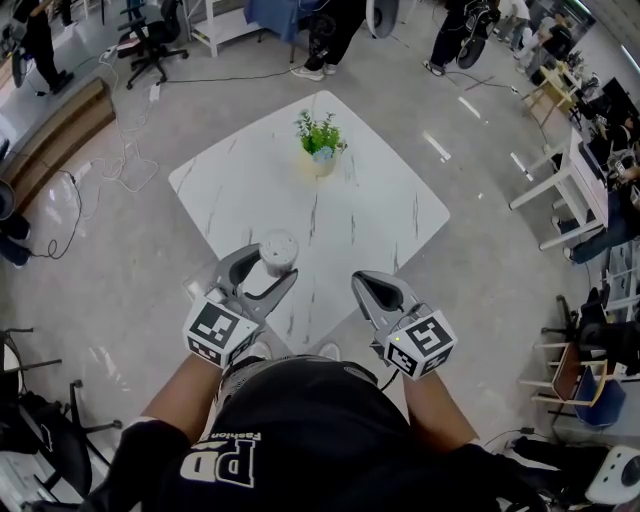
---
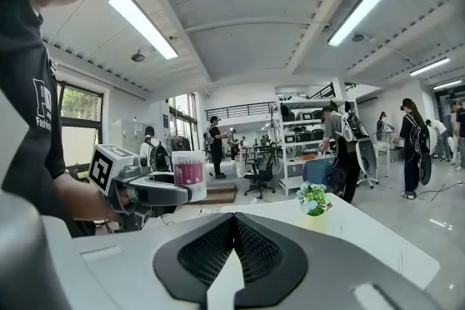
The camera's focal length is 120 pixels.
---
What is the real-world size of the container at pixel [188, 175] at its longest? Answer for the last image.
approx. 7.4 centimetres
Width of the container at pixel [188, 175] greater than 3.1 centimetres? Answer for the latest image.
yes
